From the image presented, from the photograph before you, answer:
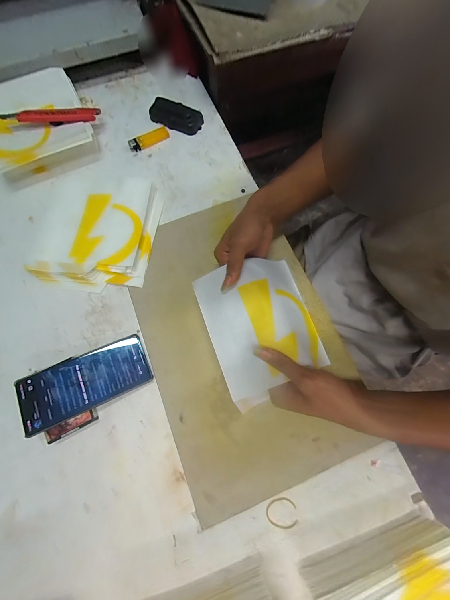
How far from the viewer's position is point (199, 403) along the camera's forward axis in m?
0.326

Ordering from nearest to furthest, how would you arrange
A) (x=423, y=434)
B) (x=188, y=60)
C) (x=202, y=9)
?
(x=423, y=434)
(x=202, y=9)
(x=188, y=60)

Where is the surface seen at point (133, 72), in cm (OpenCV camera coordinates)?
(-20.2, -50.3, 49.4)

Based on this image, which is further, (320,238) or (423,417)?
(320,238)

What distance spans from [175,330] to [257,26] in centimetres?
55.7

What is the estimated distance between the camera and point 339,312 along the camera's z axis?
42.0 cm

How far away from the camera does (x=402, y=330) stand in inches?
14.82

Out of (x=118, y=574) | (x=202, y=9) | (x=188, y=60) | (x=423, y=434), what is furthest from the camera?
(x=188, y=60)

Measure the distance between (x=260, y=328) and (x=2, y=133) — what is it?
57.3 centimetres

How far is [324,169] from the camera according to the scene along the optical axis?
341 mm

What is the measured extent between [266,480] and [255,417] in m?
0.078

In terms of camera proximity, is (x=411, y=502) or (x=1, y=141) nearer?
(x=411, y=502)

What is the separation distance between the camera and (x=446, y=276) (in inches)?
9.74

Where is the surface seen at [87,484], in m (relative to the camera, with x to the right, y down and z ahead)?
(-0.185, 0.247, 0.300)

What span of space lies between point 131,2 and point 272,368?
741 millimetres

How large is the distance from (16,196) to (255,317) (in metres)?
0.476

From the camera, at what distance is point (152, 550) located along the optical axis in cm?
28.3

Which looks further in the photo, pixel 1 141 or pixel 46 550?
pixel 1 141

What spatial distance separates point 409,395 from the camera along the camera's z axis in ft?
0.941

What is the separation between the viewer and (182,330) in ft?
1.175

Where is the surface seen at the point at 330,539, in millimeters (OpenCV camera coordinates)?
(135, 307, 287)

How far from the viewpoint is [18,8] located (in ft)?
1.260

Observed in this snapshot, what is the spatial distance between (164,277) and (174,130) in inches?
12.31
